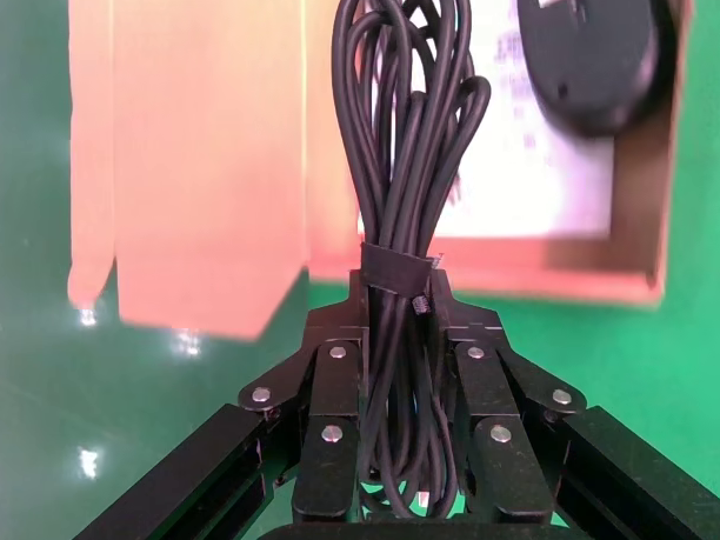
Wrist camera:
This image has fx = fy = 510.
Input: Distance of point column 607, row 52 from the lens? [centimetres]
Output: Close to 23.0 centimetres.
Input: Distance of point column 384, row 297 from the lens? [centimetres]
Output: Close to 15.2 centimetres.
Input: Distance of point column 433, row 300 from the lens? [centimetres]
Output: Close to 14.8 centimetres.
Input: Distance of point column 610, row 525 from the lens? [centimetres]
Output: Close to 9.1 centimetres.
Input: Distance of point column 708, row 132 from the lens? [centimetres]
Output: Close to 21.7 centimetres.
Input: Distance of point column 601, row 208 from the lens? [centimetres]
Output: Close to 24.5 centimetres.
